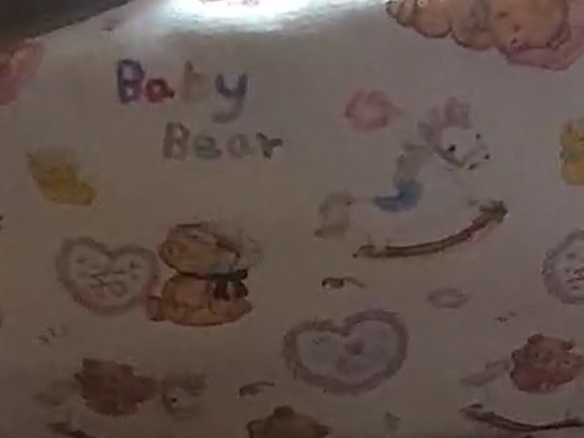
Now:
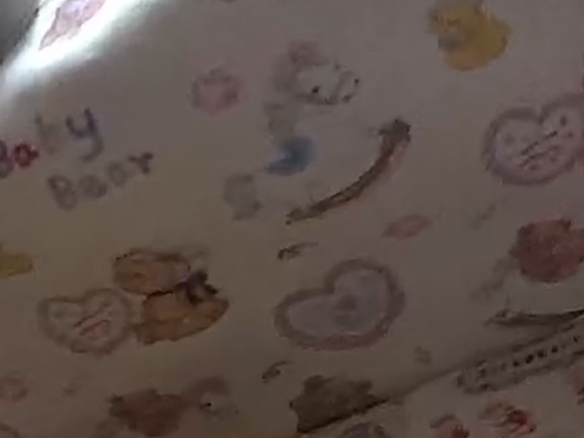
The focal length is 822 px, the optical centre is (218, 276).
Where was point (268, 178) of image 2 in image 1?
[368, 207]
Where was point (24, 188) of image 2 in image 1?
[139, 121]
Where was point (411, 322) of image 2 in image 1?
[399, 386]
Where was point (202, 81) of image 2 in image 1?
[363, 96]
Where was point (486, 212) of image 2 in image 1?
[516, 310]
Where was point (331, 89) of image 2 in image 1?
[464, 152]
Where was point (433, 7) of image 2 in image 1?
[572, 120]
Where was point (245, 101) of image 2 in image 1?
[388, 130]
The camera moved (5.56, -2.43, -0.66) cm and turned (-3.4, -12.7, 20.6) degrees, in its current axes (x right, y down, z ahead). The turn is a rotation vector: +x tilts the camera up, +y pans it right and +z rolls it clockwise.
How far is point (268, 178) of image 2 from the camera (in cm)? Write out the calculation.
Same point in image 1: (368, 207)
Lens distortion: small
With the camera's turn undone = (368, 207) rotated by (3.4, 12.7, -20.6) degrees = (519, 66)
Shift in x = 519 - 268 = 251 px
Pixels from centre = 519 - 218 = 301 px
Depth = (focal length * move right - pixels from centre * move ahead) / shift = (822 * 5.56 - 301 * (-0.66)) / 251 = (4570.32 - (-198.66)) / 251 = 4768.98 / 251 = 19.0 cm
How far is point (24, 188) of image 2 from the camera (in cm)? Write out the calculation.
Same point in image 1: (139, 121)
Lens distortion: small
With the camera's turn undone = (139, 121) rotated by (3.4, 12.7, -20.6) degrees = (259, 77)
Shift in x = 259 - 24 = 235 px
Pixels from centre = 259 - 218 = 41 px
Depth = (focal length * move right - pixels from centre * move ahead) / shift = (822 * 5.56 - 41 * (-0.66)) / 235 = (4570.32 - (-27.06)) / 235 = 4597.38 / 235 = 19.6 cm
